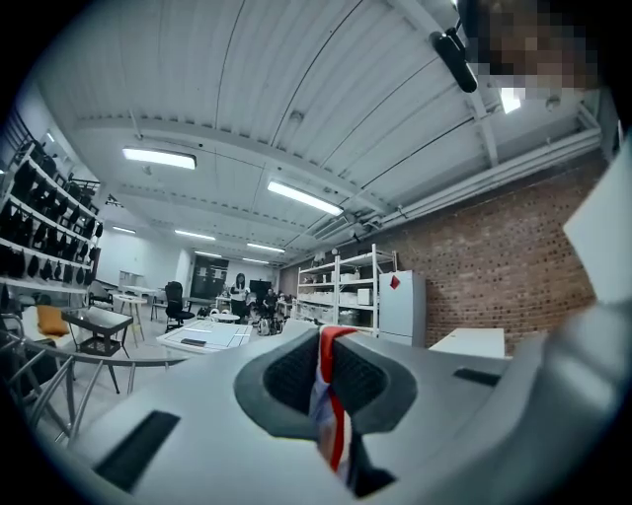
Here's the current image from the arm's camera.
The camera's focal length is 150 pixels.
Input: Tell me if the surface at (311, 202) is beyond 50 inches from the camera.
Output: Yes.
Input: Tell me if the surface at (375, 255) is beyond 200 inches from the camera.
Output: No.
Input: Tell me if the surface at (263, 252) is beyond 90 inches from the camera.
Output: Yes.
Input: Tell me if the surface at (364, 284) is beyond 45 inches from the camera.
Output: Yes.
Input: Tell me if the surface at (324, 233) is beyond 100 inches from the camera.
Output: Yes.
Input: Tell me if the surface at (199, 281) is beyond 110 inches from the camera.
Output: Yes.
